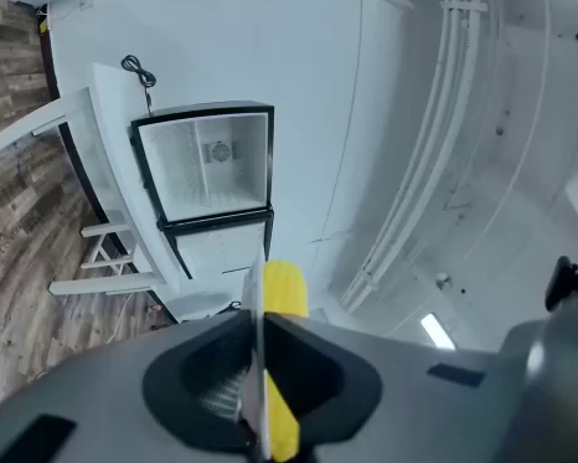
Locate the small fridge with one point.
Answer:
(206,171)

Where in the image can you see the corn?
(285,291)

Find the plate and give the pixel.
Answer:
[257,276]

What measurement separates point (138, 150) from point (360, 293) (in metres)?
2.942

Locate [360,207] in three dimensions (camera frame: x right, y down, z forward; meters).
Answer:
(0.851, -0.274, 2.183)

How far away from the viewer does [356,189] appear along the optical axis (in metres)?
1.951

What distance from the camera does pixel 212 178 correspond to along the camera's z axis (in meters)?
0.817

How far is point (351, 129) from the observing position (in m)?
1.452

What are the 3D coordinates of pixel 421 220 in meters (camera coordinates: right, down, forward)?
(1.640, -0.121, 2.122)

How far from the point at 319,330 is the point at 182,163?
33.96 inches

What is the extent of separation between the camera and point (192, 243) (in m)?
0.676

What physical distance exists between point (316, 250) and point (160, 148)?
203.7 cm

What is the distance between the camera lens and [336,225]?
221.1cm

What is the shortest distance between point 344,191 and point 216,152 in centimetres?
146.3

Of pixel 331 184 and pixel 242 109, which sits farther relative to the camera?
pixel 331 184

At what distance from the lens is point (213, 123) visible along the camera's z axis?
2.173ft

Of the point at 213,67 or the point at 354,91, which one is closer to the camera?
the point at 213,67

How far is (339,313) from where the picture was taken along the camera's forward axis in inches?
119.20

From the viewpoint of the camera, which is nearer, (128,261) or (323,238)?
(128,261)

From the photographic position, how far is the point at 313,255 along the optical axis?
241.0cm
